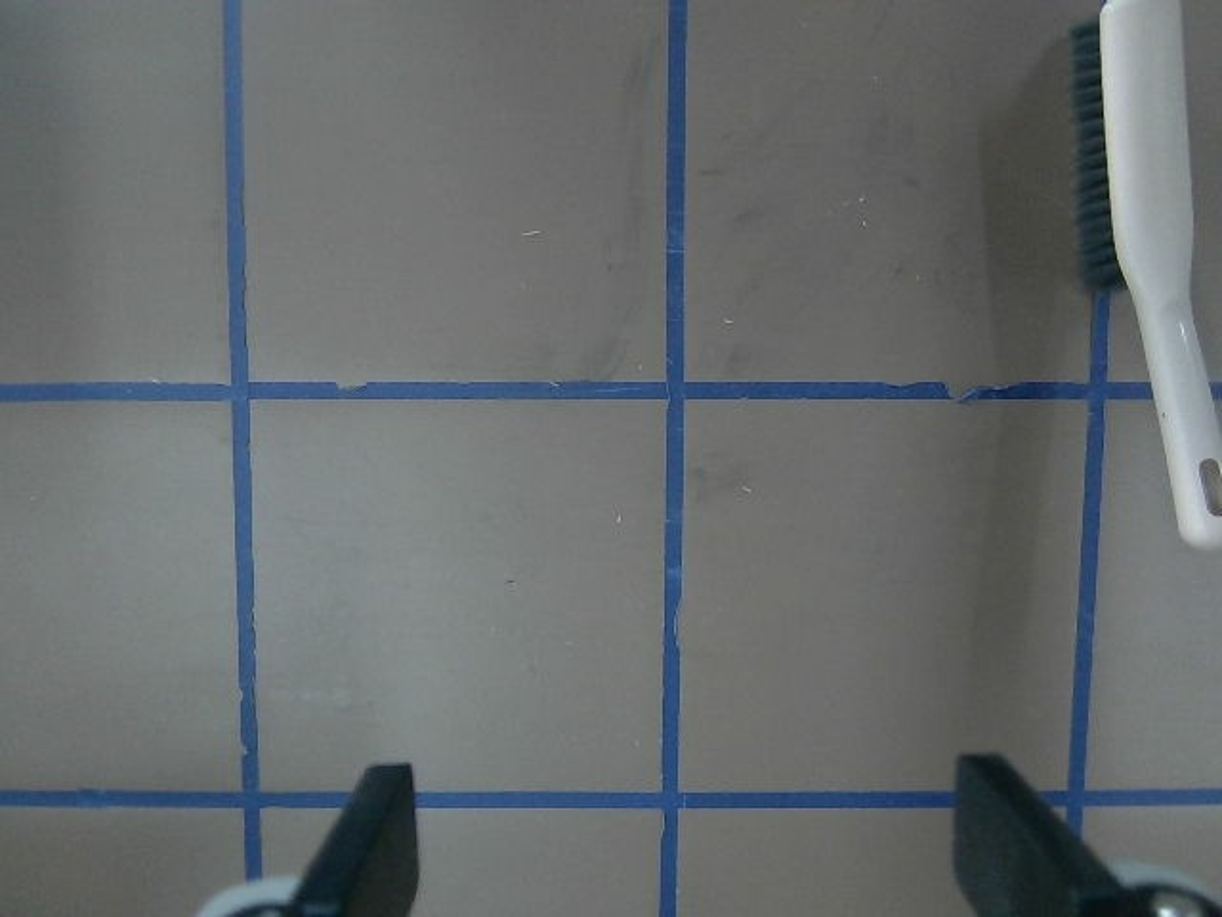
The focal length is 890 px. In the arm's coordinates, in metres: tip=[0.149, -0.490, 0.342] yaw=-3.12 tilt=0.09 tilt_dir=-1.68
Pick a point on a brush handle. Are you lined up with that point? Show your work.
Brush handle: at (1169, 333)
Where the gripper would land: (635, 552)
Error right in the picture ≈ 0.264 m
Error up in the picture ≈ 0.108 m
Picture right, in the arm's axes = (cos(yaw), sin(yaw)) = (cos(-3.12), sin(-3.12)) = (-1.000, -0.022)
Picture up, in the arm's axes = (-sin(yaw), cos(yaw)) = (0.022, -1.000)
Move = error right × picture right + error up × picture up = 0.264 × (-1.000, -0.022) + 0.108 × (0.022, -1.000) = (-0.262, -0.114) m
Goal = tip + move = (0.149, -0.490) + (-0.262, -0.114) = (-0.113, -0.604) m
Distance to move = √((-0.262)² + (-0.114)²) = 0.286 m
Lined up (within 0.02 m)? 0.286 ≥ 0.02, so no
